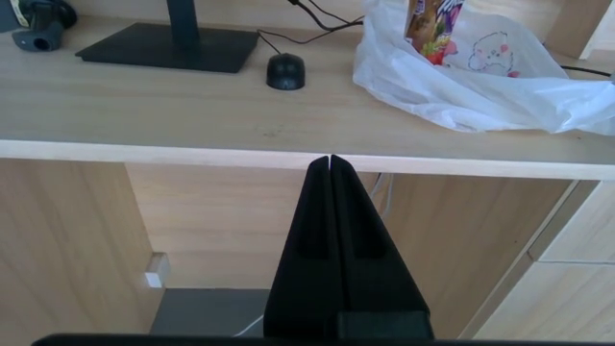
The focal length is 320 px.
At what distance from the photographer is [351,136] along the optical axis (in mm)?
307

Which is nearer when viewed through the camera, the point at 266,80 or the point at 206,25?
the point at 266,80

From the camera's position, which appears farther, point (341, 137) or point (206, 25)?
point (206, 25)

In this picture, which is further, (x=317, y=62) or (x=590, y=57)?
(x=590, y=57)

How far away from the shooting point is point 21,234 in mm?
513

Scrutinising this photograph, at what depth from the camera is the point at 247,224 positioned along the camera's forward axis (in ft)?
3.14

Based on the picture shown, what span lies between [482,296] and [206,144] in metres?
0.46

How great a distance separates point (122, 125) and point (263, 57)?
25.0cm

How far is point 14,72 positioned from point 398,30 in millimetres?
471

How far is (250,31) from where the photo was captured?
59.2 centimetres

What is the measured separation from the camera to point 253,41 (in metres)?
0.50

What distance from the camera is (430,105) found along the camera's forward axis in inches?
13.02

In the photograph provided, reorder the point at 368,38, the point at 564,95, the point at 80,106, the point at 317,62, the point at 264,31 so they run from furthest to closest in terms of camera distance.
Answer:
the point at 264,31
the point at 317,62
the point at 368,38
the point at 80,106
the point at 564,95

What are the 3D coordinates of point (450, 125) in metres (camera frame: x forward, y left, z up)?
(0.329, -0.156, 0.059)

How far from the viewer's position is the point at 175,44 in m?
0.47

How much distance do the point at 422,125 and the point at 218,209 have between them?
704 millimetres

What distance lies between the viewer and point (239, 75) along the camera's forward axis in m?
0.42

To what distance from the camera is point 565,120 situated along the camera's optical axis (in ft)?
0.88

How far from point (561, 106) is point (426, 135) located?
0.368 feet

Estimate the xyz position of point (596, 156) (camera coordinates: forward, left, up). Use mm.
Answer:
(308, -294, 25)

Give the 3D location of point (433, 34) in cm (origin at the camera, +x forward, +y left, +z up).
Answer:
(36.1, -15.3, 17.3)

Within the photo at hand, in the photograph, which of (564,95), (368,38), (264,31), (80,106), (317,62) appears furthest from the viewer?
(264,31)

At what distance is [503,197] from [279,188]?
0.56 meters
